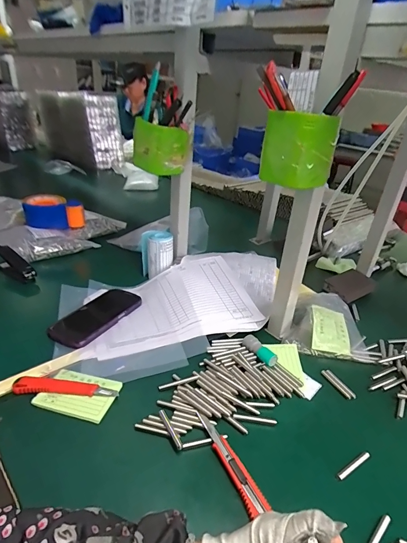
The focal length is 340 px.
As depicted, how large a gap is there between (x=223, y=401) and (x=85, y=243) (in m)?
0.584

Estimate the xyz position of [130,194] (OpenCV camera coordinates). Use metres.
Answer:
(-0.301, -0.316, 1.445)

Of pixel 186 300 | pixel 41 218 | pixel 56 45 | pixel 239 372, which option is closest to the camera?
pixel 239 372

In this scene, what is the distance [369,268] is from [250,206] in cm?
62.4

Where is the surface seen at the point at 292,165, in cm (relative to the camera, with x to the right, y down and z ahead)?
(10.6, -12.4, 40.6)

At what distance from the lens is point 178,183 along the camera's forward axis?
2.251 feet

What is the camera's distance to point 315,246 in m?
0.969

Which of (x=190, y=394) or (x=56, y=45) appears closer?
(x=190, y=394)

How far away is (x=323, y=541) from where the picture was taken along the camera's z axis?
0.246 m

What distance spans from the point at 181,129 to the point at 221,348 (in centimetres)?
38.8

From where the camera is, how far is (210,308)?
0.618 metres

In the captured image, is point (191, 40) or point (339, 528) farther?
point (191, 40)

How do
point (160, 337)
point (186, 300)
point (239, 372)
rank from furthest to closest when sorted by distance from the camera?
1. point (186, 300)
2. point (160, 337)
3. point (239, 372)

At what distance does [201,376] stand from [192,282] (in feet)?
0.782

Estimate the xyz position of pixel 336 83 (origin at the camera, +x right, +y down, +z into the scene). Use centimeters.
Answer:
(16.2, -22.7, 42.0)

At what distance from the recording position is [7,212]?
0.967 meters

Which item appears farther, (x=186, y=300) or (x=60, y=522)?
(x=186, y=300)

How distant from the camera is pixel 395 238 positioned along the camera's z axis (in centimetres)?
109.0

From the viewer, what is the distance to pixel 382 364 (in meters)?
0.556

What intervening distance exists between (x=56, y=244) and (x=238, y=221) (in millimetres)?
793

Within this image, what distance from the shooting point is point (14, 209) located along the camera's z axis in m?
0.977

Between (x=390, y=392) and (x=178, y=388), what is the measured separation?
328mm

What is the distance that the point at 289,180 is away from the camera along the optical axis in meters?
0.412
